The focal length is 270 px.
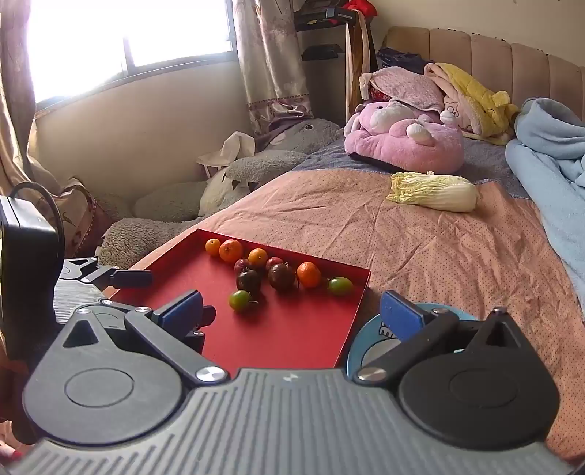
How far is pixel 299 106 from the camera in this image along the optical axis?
1.56m

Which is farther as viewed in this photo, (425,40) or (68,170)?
(425,40)

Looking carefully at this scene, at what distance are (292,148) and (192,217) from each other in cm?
62.4

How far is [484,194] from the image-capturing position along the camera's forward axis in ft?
1.78

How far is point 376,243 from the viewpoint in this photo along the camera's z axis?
48.1 centimetres

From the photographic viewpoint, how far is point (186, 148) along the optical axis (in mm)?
1397

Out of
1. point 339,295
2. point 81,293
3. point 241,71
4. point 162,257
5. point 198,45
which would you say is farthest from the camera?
point 241,71

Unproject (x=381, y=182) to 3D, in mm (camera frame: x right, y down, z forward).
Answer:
(229, -118, 665)

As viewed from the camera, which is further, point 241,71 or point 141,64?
point 241,71

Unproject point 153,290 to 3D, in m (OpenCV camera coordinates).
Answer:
(-0.232, 0.103, 0.407)

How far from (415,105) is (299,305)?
1153mm

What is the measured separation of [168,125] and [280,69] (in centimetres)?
75.2

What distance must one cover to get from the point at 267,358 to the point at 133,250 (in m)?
0.70

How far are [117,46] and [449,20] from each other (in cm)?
209.7

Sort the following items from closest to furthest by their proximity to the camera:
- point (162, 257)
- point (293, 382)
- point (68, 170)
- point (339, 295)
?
1. point (293, 382)
2. point (339, 295)
3. point (162, 257)
4. point (68, 170)

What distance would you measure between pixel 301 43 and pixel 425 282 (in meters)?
1.97

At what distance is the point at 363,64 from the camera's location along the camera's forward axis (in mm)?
1279

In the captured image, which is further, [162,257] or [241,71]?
[241,71]

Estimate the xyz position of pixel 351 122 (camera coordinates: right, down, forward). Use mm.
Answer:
(202, -365, 871)

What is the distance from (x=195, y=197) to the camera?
1.23 meters

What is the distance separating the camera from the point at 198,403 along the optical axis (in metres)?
0.04

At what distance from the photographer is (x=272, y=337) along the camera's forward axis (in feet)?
1.09

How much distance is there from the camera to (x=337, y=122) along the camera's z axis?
1.95 meters
